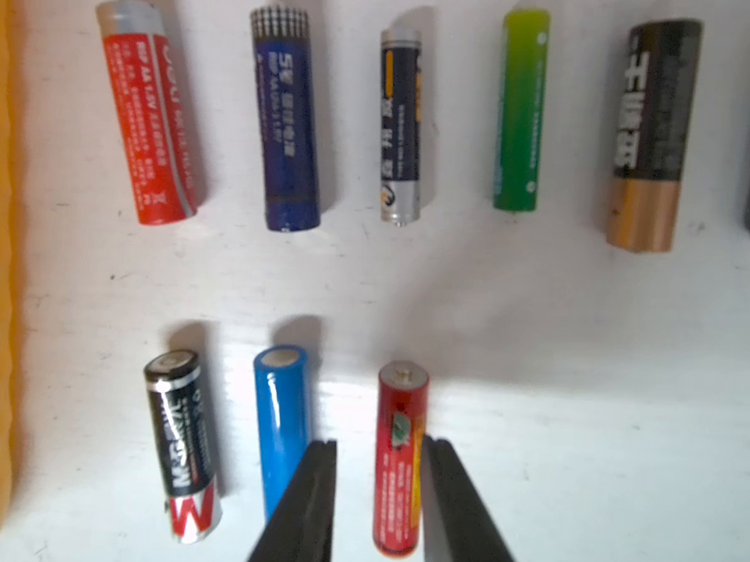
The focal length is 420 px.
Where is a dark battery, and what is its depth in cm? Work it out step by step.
Location: (173, 372)
Edge pixels: (170, 352), (199, 540)
Apparent size = √((199 − 170)² + (540 − 352)²) = 190 px
Actual size ≈ 4.9 cm
Depth = focal length × actual size ÷ apparent size = 420 × 4.9 ÷ 190 = 10.8 cm
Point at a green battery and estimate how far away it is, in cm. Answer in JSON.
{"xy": [525, 24], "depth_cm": 9.3}
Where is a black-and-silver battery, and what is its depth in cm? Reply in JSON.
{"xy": [399, 39], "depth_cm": 9.4}
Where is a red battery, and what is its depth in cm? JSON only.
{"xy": [144, 91], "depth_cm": 9.5}
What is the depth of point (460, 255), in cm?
11.0
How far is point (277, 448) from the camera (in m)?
0.107
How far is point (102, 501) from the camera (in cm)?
12.7
